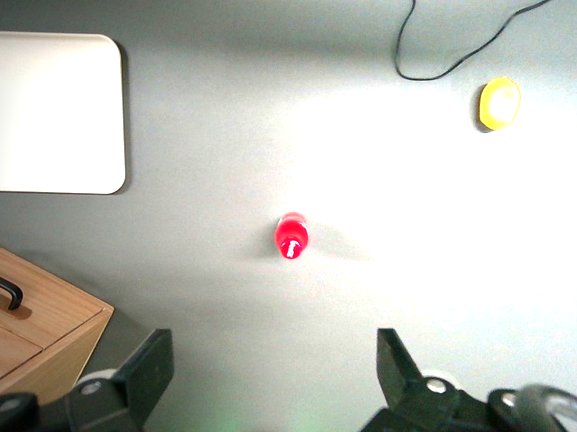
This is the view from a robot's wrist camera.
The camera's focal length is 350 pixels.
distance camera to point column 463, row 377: 0.69m
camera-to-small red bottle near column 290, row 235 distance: 0.47m
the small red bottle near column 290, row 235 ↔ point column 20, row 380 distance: 0.39m
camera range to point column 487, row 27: 0.59m
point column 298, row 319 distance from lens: 0.66m
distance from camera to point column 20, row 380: 0.43m
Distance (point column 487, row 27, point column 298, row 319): 0.62m
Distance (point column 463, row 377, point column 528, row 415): 0.72m
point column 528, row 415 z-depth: 0.08m
